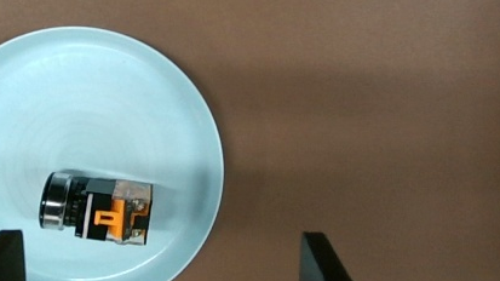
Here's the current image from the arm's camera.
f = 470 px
> What's the approach-axis offset to the orange switch at (99, 208) from the fingertips? Answer in m.
0.114 metres.
> Calculate the end-effector-frame translation, excluding approach, that aligns the gripper with the light blue plate at (44, 113). Answer in m.
Left by 0.086 metres and up by 0.028 metres.
> aligned with the orange switch at (99, 208) within 0.04 metres?
No.
> Would moving the gripper 0.28 metres in its pointing direction leave it still before the light blue plate at (44, 113)?
No.
